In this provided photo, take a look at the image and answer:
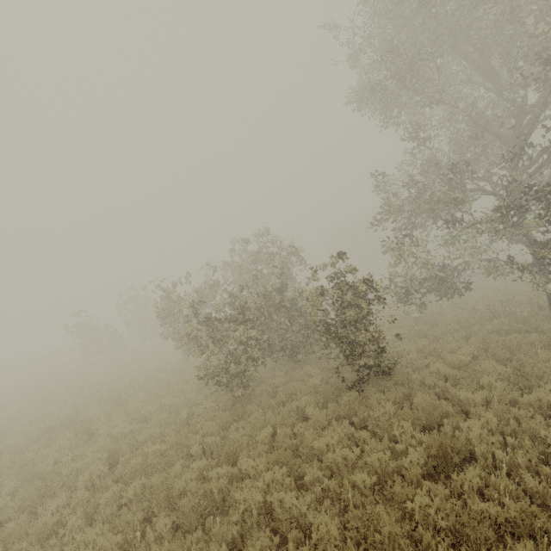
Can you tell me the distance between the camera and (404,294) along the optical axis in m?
13.0

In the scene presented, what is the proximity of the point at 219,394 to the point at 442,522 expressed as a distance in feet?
29.2

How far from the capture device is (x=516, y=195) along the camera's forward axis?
11836 mm

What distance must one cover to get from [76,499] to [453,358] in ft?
36.1

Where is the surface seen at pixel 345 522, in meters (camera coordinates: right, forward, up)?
(1.18, 4.62, -4.14)

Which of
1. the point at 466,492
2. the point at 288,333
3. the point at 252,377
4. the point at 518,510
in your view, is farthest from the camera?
the point at 288,333

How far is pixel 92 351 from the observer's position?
28.0 metres

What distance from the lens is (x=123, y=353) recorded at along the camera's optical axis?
1230 inches

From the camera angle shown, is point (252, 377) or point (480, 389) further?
point (252, 377)

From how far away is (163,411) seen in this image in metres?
10.6

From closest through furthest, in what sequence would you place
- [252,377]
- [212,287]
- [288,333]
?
[252,377]
[288,333]
[212,287]

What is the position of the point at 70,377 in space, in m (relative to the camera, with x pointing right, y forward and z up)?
(-17.24, 23.12, -8.56)

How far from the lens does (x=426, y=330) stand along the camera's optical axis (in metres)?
14.1

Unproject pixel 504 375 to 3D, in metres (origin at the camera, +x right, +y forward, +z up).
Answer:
(6.40, 7.69, -2.80)

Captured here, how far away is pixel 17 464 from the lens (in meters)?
8.46

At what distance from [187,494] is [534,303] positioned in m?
16.5

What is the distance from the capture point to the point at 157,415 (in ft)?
33.8

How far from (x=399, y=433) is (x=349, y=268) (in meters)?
4.20

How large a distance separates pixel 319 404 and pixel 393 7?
15.7 m

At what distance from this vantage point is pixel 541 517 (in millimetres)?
3768

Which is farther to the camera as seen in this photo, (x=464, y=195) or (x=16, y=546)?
(x=464, y=195)

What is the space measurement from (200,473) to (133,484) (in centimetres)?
145

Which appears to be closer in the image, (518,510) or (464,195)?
(518,510)
